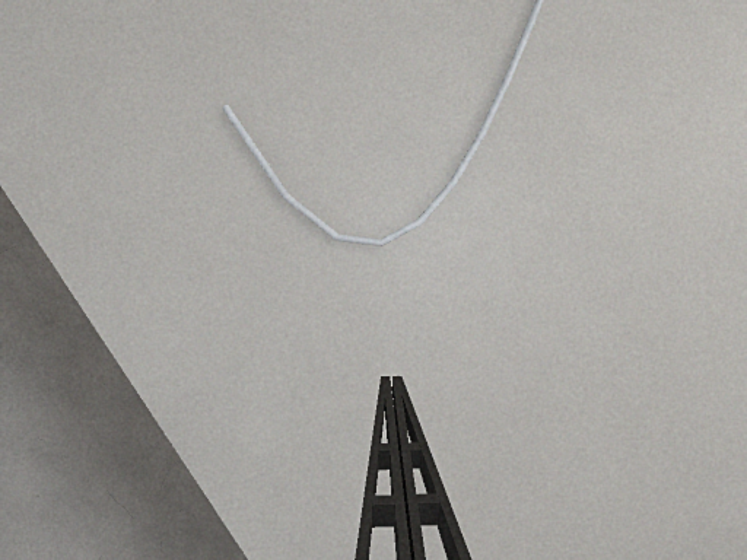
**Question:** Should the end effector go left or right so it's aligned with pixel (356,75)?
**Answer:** For pixel (356,75), it's left.

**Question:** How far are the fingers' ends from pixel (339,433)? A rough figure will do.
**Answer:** That's about 4 in.

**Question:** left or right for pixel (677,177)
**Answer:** For pixel (677,177), it's right.

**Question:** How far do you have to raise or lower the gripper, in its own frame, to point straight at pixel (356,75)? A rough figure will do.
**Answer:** Pixel (356,75) is 4 in up.

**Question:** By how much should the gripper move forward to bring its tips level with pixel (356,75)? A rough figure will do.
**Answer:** Something like 6 in.

